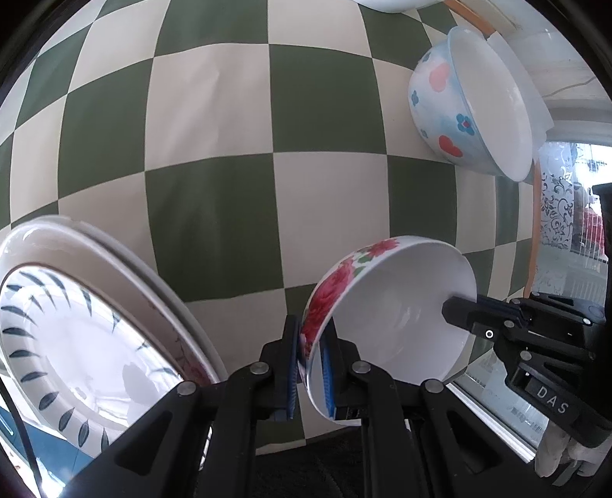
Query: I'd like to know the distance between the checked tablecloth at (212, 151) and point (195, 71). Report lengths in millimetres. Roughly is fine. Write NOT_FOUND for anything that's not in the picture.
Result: 53 mm.
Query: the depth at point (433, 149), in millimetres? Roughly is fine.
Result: 143 mm.
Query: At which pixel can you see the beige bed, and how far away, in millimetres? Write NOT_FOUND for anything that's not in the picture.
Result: NOT_FOUND
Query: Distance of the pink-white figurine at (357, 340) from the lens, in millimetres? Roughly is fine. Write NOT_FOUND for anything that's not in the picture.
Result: NOT_FOUND
